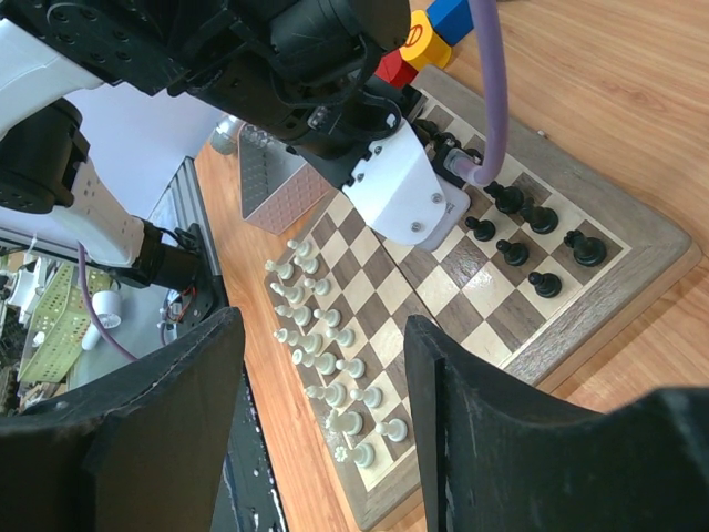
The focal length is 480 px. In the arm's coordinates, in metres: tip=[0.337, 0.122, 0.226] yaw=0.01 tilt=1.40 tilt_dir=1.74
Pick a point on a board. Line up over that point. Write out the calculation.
Board: pixel (536, 335)
Spot straight below the gripper: (573, 406)
Gap right in the picture ≈ -0.005 m
Gap up in the picture ≈ 0.040 m
Picture right, in the arm's axes = (cos(yaw), sin(yaw)) = (cos(0.01), sin(0.01)) = (1.000, 0.010)
Picture up, in the arm's axes = (-sin(yaw), cos(yaw)) = (-0.010, 1.000)
Move = gap right × picture right + gap up × picture up = -0.005 × (1.000, 0.010) + 0.040 × (-0.010, 1.000) = (-0.005, 0.040) m
Target = tip + move = (0.337, 0.122) + (-0.005, 0.040) = (0.332, 0.162) m
Length of the move = √((-0.005)² + 0.040²) = 0.040 m
Lined up to begin with (within 0.02 m)? 0.040 ≥ 0.02, so no
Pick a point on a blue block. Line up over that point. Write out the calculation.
Blue block: pixel (458, 22)
Spot straight below the gripper: (573, 406)
Gap right in the picture ≈ -0.025 m
Gap up in the picture ≈ 0.349 m
Picture right, in the arm's axes = (cos(yaw), sin(yaw)) = (cos(0.01), sin(0.01)) = (1.000, 0.010)
Picture up, in the arm's axes = (-sin(yaw), cos(yaw)) = (-0.010, 1.000)
Move = gap right × picture right + gap up × picture up = -0.025 × (1.000, 0.010) + 0.349 × (-0.010, 1.000) = (-0.028, 0.349) m
Target = tip + move = (0.337, 0.122) + (-0.028, 0.349) = (0.309, 0.471) m
Length of the move = √((-0.028)² + 0.349²) = 0.350 m
Lined up to begin with (within 0.02 m)? 0.350 ≥ 0.02, so no
